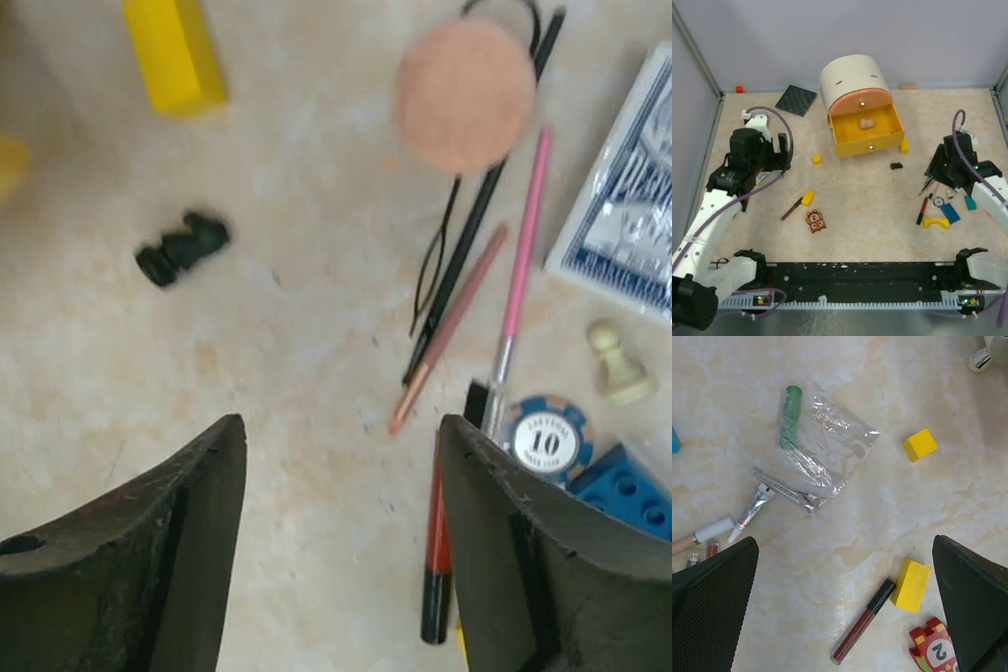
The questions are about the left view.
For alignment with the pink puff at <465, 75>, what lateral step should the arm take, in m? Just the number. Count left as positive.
-0.048

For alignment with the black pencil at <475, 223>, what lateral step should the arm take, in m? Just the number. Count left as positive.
-0.053

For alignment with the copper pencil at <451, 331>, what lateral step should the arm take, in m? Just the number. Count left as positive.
-0.045

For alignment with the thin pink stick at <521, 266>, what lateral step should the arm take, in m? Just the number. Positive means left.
-0.072

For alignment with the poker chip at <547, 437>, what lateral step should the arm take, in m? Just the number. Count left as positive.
-0.086

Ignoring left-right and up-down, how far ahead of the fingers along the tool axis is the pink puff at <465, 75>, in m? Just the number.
0.160

